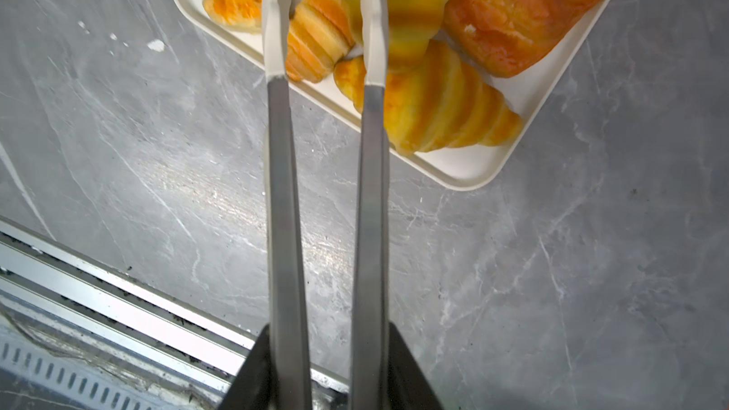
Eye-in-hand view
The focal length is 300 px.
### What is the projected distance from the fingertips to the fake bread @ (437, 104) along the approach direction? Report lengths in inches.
5.6

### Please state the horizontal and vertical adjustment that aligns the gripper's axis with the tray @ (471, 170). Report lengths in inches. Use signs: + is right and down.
[5.0, 1.4]

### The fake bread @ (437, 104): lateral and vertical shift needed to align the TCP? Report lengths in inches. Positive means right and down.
[3.0, -1.1]

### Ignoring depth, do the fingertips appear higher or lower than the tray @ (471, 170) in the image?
lower

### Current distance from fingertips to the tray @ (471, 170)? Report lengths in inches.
8.5

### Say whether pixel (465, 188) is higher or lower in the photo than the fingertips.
higher

